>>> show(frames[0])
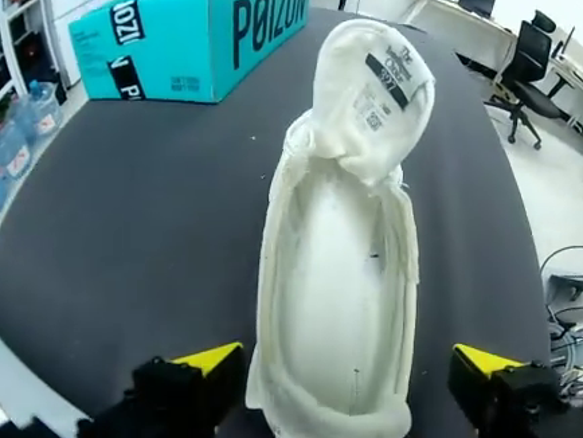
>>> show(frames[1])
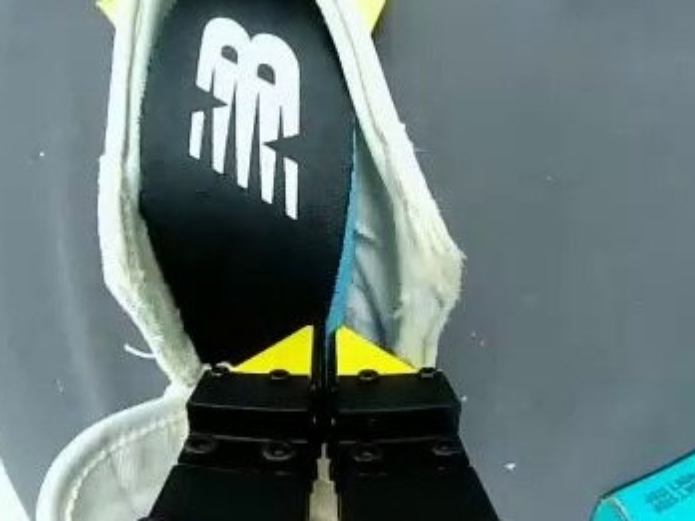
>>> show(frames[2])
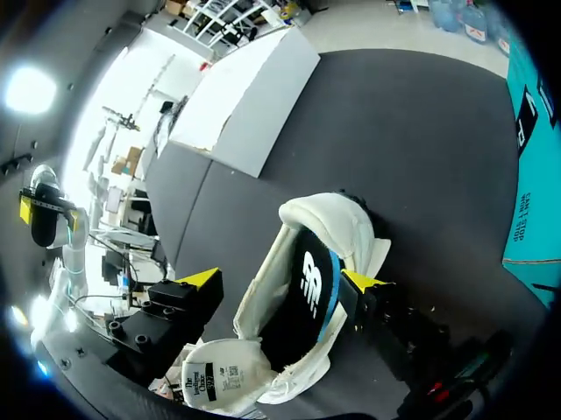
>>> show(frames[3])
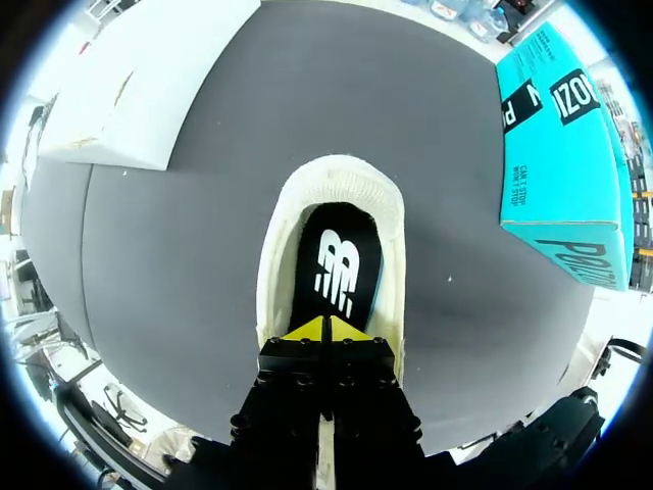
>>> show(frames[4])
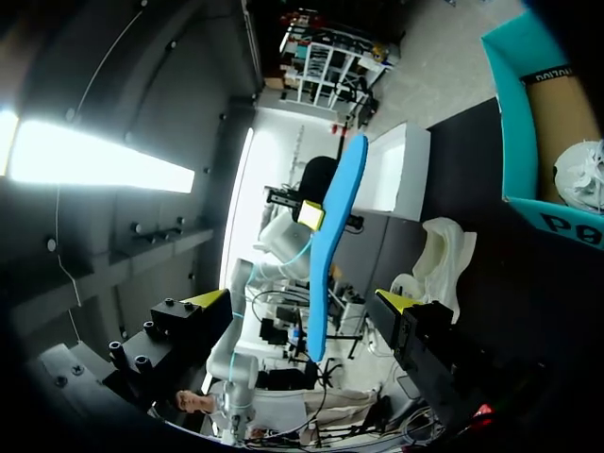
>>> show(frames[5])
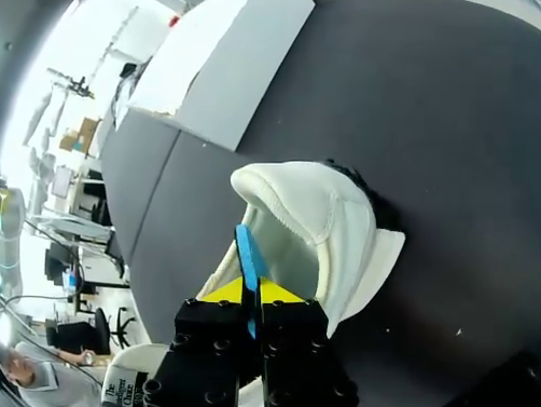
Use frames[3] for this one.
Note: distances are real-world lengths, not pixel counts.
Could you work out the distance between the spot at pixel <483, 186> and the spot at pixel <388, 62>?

About 174mm, straight-line.

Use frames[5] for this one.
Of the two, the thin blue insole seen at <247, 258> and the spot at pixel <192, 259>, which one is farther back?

The spot at pixel <192, 259> is deeper.

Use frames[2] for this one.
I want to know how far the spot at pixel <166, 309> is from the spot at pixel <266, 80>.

It comes to 306mm.

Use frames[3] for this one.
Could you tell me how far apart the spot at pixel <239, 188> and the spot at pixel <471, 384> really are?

My estimate is 378mm.

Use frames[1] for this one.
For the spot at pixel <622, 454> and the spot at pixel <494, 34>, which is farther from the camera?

The spot at pixel <622, 454> sits farther back.

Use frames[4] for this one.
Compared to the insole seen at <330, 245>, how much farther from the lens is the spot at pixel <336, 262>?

Something like 1128mm.

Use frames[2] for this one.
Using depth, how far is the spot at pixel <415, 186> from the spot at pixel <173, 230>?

Best guess: 623mm.

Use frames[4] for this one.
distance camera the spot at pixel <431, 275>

About 302mm.

